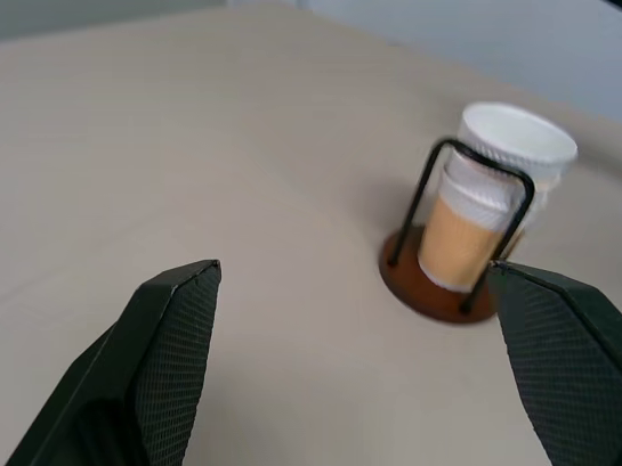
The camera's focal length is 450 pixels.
Tell me the distance between the camera and the holder at 457,299.
Answer:
I'd estimate 31.5 cm.
From where this photo was taken, how far away is the surface at 546,435?
Answer:
Somewhere near 7.9 cm.
what is distance of the surface at 509,293 to the camera
Answer:
It's about 9.5 cm away.
Is the surface at 546,329 more remote from the camera than the surface at 111,394?
Answer:
yes
Depth ordering question: the surface at 465,233 in front of the surface at 597,401 relative to the camera?
Answer:
no
